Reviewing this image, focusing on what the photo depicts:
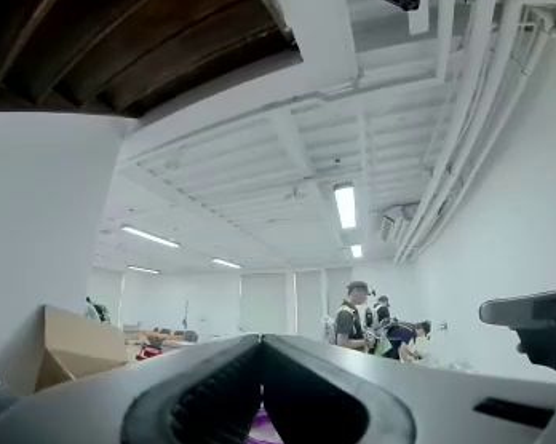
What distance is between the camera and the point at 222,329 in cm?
470.7

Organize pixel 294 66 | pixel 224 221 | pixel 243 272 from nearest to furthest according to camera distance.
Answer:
1. pixel 294 66
2. pixel 224 221
3. pixel 243 272

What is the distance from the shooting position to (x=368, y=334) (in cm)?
222.7

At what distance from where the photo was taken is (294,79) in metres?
1.193

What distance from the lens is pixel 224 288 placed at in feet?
16.028

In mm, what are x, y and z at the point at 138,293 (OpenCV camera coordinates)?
(-3129, 1630, 4830)

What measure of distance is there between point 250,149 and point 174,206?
52.53 inches

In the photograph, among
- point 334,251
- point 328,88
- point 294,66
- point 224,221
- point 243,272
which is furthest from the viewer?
point 243,272

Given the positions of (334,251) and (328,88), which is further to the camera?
(334,251)

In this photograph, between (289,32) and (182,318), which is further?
(182,318)

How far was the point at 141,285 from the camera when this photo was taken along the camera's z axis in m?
4.879

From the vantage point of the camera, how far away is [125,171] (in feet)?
6.741

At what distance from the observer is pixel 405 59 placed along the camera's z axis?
1.087 m

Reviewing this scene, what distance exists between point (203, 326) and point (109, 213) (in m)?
2.983

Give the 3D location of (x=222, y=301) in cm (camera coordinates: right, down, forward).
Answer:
(-113.5, 166.1, 482.3)

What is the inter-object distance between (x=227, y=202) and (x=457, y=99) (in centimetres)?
256.7

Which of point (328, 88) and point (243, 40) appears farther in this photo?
point (328, 88)

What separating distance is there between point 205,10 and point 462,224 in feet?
10.302

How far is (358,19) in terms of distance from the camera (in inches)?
41.68

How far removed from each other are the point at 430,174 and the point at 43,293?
2905mm

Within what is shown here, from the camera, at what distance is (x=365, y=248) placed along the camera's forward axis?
14.393 ft

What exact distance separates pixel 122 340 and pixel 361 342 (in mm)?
2046

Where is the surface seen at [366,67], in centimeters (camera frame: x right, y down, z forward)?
(49.8, -84.1, 116.1)
